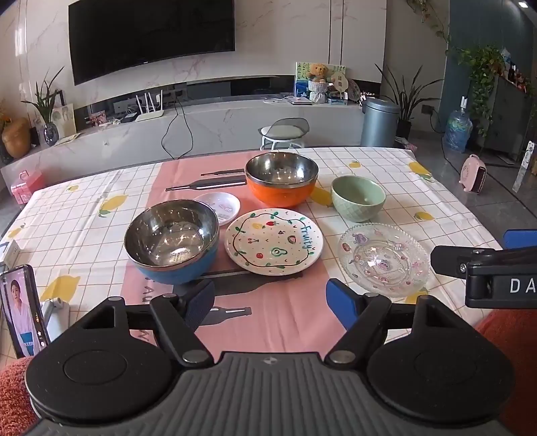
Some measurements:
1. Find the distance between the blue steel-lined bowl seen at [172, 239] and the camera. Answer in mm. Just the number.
322
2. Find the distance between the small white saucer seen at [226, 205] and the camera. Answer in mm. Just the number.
449
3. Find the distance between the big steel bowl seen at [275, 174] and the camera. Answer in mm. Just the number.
455
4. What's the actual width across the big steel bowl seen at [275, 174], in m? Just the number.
0.11
